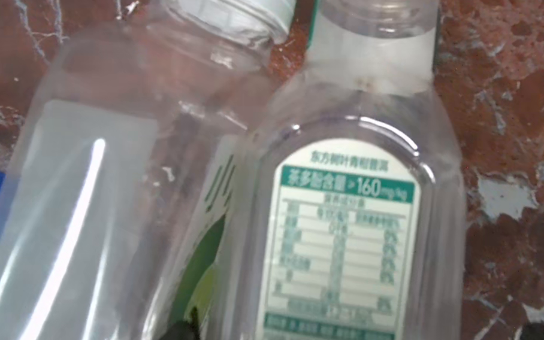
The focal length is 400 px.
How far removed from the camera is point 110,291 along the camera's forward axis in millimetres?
93

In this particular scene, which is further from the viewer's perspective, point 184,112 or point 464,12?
point 464,12

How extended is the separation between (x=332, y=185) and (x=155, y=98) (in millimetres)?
43

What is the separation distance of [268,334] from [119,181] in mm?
43

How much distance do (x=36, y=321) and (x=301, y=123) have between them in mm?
63

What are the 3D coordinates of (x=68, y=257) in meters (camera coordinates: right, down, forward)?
(-0.039, 0.015, 0.094)

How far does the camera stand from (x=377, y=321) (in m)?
0.083

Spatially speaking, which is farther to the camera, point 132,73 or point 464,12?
point 464,12

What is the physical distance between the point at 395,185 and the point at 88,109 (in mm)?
68

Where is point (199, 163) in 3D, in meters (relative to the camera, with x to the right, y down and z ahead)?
(-0.015, -0.002, 0.096)

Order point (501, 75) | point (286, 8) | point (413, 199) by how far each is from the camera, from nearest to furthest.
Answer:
point (413, 199) → point (286, 8) → point (501, 75)

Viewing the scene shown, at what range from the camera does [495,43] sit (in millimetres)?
131

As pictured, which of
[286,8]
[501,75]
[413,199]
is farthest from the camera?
[501,75]

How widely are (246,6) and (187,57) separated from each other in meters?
0.019

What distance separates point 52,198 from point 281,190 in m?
0.046

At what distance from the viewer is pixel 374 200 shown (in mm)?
85

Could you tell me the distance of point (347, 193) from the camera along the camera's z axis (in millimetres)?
86

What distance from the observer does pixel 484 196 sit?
0.440ft

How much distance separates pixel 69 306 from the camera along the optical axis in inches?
3.67

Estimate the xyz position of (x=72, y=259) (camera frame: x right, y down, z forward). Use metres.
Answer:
(-0.038, 0.016, 0.094)

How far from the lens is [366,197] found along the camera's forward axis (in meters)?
0.085

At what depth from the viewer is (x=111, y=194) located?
0.307 ft
